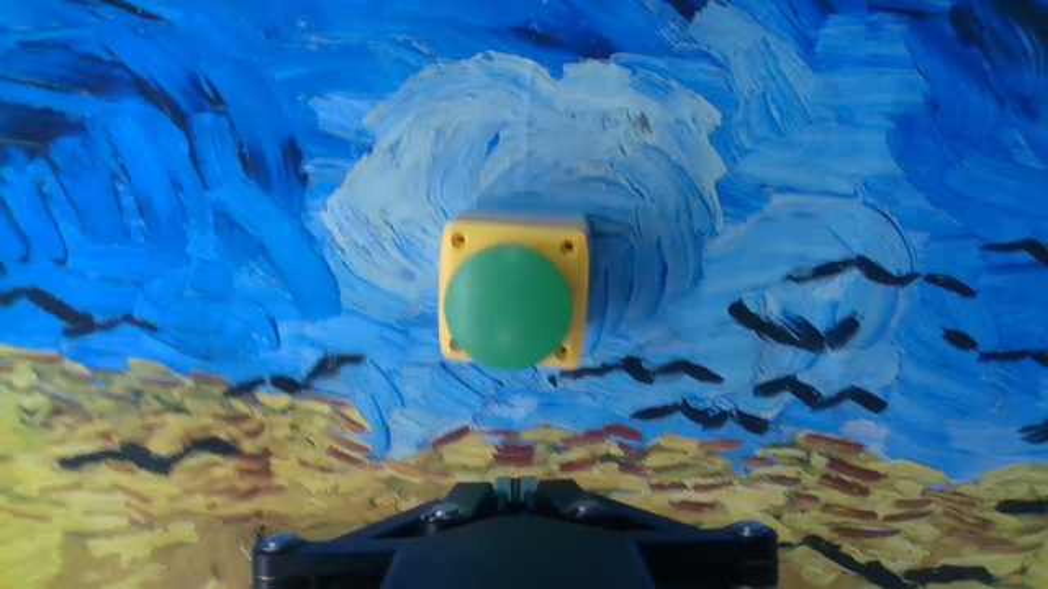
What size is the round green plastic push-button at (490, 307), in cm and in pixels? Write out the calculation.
True size ≈ 5.9 cm
Edge pixels: (444, 307), (570, 307)
Size in the image = 570 − 444 = 126 px
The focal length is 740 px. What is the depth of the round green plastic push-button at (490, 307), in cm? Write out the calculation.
Distance from the camera = focal length × true size ÷ size in the image = 740 × 5.9 ÷ 126 = 34.7 cm
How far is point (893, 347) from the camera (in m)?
0.41
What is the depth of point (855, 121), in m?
0.39
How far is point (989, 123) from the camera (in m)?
0.39
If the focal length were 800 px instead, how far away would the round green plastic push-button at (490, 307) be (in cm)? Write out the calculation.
Distance from the camera = focal length × true size ÷ size in the image = 800 × 5.9 ÷ 126 = 37.5 cm
